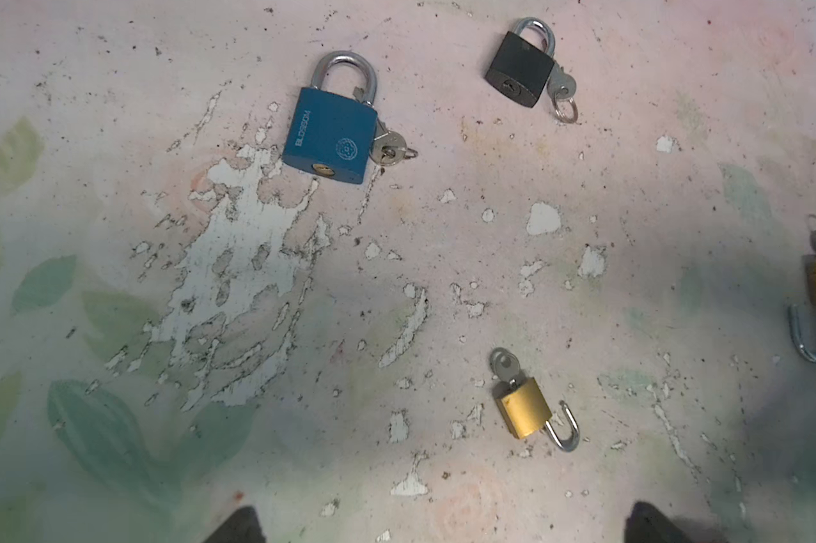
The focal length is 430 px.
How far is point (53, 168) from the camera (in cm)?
18.3
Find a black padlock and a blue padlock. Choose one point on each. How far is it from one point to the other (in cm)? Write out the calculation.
Black padlock: at (522, 66), depth ≈ 23.8 cm
Blue padlock: at (330, 138), depth ≈ 20.0 cm
Gap across the image ≈ 10.8 cm
Depth gap = 23.8 - 20.0 = 3.8 cm
Total distance = sqrt(gap across the image^2 + depth gap^2) = sqrt(10.8^2 + 3.8^2) = 11.4 cm
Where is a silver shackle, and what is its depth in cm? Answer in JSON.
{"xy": [334, 58], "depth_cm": 21.4}
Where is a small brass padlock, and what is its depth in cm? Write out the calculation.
Position in the image: (522, 404)
Edge pixels: (507, 428), (540, 392)
Apparent size = sqrt((540 - 507)^2 + (428 - 392)^2) = 49 px
Physical size ≈ 2.2 cm
Distance = focal length * physical size / apparent size = 430 * 2.2 / 49 = 19.3 cm
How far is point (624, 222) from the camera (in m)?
0.25
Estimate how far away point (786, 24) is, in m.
0.32
